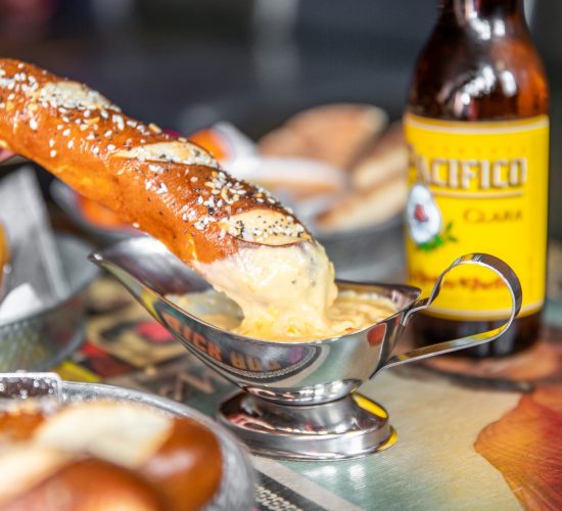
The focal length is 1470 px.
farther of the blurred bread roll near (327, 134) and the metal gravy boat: The blurred bread roll
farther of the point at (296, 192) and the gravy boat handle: The point at (296, 192)
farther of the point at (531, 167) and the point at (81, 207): The point at (81, 207)
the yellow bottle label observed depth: 62.3 centimeters
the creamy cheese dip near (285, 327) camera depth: 55.9 centimeters
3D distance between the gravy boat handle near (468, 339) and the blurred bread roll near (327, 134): 40.5 centimeters
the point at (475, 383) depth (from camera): 62.6 centimeters
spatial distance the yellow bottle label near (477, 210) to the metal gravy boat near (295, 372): 12.7 centimeters
